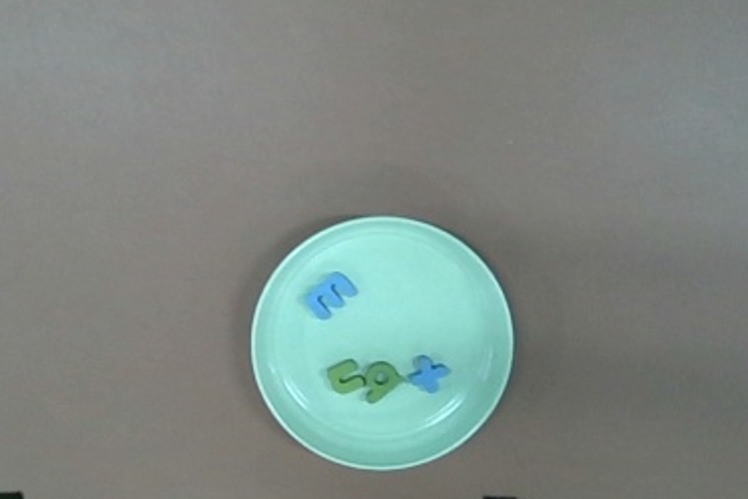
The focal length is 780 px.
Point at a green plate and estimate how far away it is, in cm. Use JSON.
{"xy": [381, 330], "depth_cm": 61.2}
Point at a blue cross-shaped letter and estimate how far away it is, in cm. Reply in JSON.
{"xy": [429, 374], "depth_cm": 61.0}
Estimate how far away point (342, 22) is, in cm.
58.3
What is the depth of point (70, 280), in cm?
61.7
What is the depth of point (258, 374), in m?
0.600
